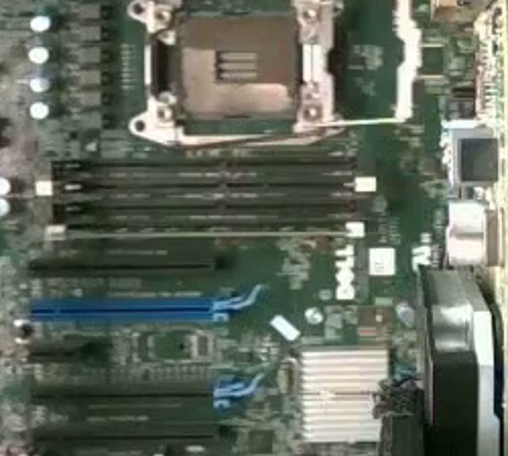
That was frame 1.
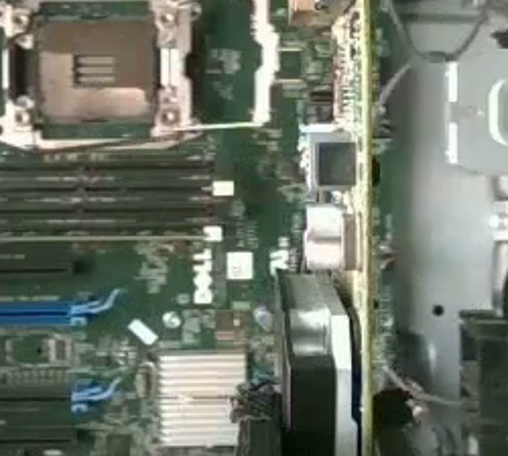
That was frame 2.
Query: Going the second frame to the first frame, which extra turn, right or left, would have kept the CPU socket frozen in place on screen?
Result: right
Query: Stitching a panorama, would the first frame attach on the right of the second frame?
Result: no
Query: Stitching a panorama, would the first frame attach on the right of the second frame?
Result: no
